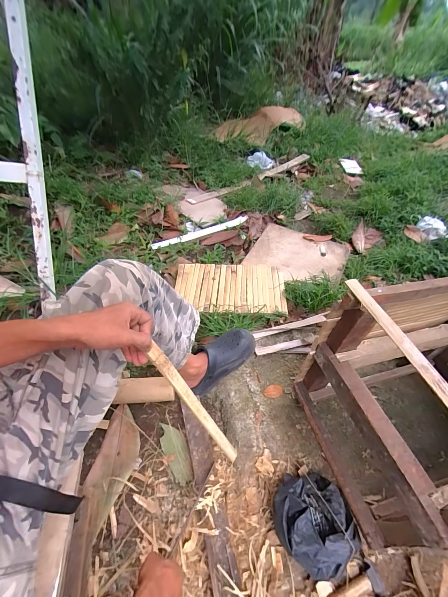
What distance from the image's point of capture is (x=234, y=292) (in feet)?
3.709

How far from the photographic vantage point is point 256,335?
37.45 inches

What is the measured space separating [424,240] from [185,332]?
1.407 metres

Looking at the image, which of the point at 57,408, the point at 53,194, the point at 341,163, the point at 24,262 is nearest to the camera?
the point at 57,408

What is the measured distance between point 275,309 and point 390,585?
76.2cm

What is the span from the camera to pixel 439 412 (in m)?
0.814

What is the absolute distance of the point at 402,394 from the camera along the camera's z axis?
849mm

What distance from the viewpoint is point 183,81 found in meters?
1.583

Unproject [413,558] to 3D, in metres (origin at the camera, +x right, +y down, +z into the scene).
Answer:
(0.408, 0.560, 0.575)

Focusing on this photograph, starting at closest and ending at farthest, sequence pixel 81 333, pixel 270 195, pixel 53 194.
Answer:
pixel 81 333 < pixel 53 194 < pixel 270 195

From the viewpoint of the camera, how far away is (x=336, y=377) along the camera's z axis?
0.573 meters

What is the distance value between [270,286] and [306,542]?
81.6cm

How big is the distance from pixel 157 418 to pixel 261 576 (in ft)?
1.403

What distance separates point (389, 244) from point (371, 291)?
114.2 cm

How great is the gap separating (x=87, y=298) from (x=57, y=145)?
1.712m

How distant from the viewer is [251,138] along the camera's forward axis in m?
2.320

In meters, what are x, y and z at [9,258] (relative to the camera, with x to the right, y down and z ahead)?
(-0.898, -0.169, 1.114)

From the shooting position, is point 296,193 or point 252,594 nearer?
point 252,594

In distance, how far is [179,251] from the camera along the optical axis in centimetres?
130.6

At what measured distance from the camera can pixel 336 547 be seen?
54.5cm

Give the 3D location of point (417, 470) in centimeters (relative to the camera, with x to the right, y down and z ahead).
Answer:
(32.3, 28.7, 44.5)

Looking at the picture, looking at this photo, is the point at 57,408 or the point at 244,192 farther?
the point at 244,192

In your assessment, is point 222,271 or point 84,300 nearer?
point 84,300
